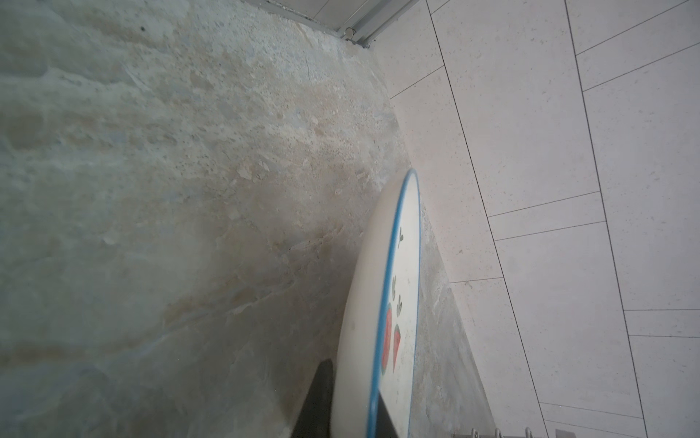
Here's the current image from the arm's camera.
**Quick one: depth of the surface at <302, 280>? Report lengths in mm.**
155 mm.

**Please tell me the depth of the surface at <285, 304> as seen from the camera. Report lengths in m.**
0.143 m.

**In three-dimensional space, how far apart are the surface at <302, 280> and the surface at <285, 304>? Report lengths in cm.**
1.9 cm.

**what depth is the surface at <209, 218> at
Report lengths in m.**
0.121 m.

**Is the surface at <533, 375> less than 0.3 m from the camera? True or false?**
False.

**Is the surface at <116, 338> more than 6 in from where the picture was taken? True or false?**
False.

